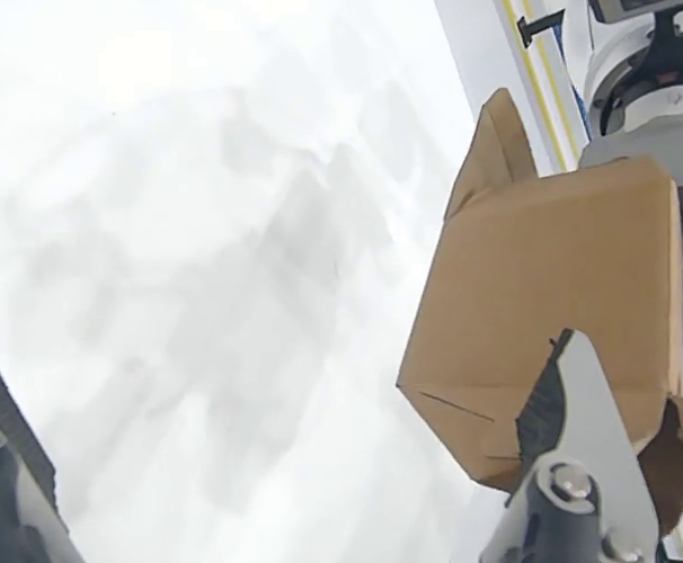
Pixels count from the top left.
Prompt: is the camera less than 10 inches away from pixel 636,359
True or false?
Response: true

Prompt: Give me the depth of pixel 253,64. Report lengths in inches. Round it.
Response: 14 inches or so.

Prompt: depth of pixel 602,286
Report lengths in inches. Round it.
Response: 7 inches, roughly.

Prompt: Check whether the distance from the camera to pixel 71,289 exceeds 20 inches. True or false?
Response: false

